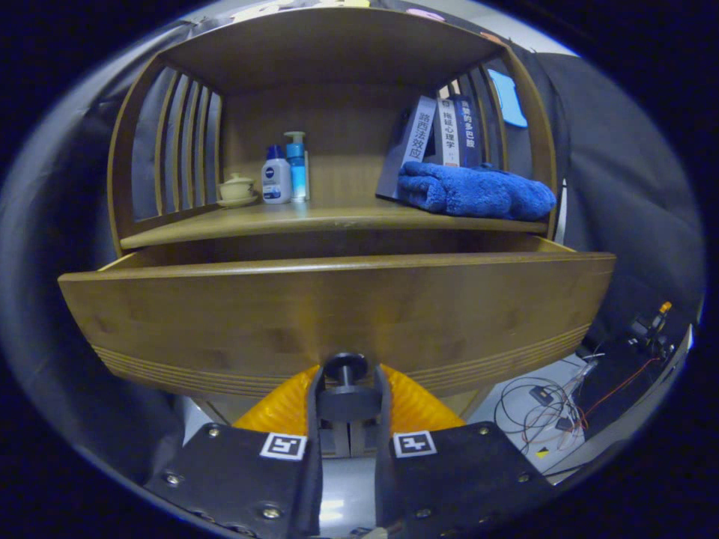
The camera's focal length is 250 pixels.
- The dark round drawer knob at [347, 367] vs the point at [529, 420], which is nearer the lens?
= dark round drawer knob at [347, 367]
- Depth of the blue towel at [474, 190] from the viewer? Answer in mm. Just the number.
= 209
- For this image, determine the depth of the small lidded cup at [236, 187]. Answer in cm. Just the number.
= 40.6
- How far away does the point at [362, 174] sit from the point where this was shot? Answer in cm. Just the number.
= 52.0
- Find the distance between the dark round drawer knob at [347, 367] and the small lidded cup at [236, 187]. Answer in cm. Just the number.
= 43.5
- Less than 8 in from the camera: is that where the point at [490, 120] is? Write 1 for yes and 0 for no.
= 0
